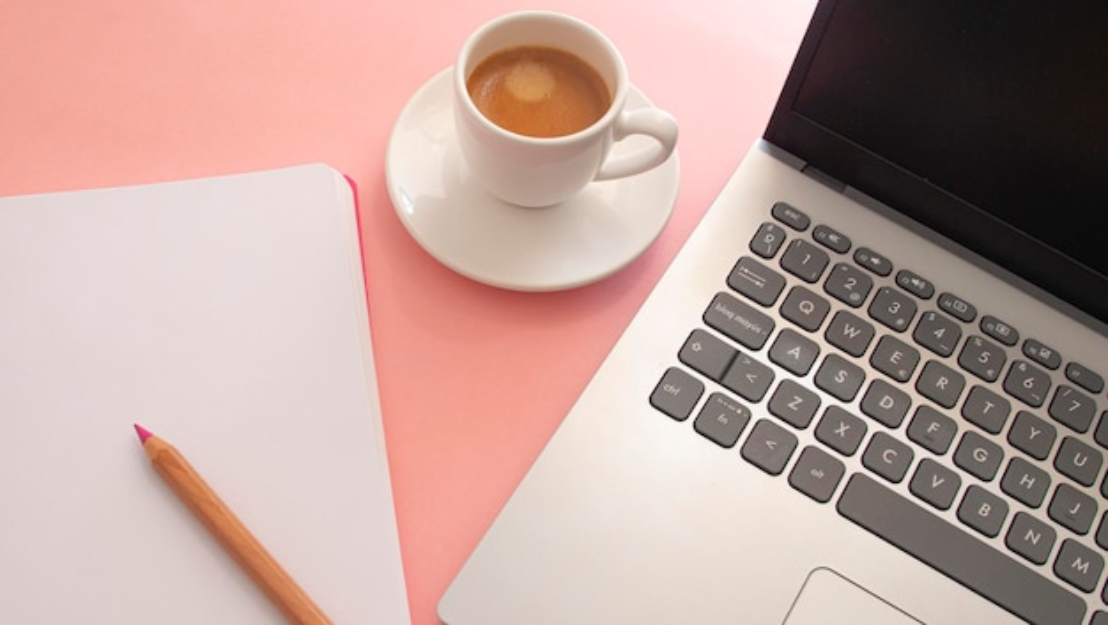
> What's the span of the coffee cup handle @ <645, 154> along its longest direction? Reply in plain English.
End to end, the coffee cup handle @ <645, 154> spans about 3.5 cm.
> How wide is the white saucer @ <515, 229>, for grasping purposes? Reply in plain English.
A gripper closing on the white saucer @ <515, 229> needs an opening of about 10.8 cm.
> how far apart the white saucer @ <515, 229> and the espresso coffee @ <538, 91>
Reply in plain English.
The direct distance between the white saucer @ <515, 229> and the espresso coffee @ <538, 91> works out to 5.5 cm.
> Quick one: depth of the white saucer @ <515, 229>? Reply in plain English.
The z-distance from the camera to the white saucer @ <515, 229> is 62.9 cm.
> Before I do anything, I need to know how wide the coffee cup handle @ <645, 154> is. Reply in plain English.
The real-world width of the coffee cup handle @ <645, 154> is close to 2.3 cm.
> I'm curious how wide the white coffee cup @ <561, 153> is. Reply in plain English.
A grasp on the white coffee cup @ <561, 153> requires a jaw opening of about 8.7 cm.
> Measure how far the white coffee cup @ <561, 153> and the keyboard key @ <738, 321> are from each other. Reply in plain English.
Measured point to point, the white coffee cup @ <561, 153> and the keyboard key @ <738, 321> are 9.2 cm apart.
> Measure longest side of the keyboard key @ <738, 321>. Reply in plain English.
The object referred to as the keyboard key @ <738, 321> is roughly 2.5 cm long.
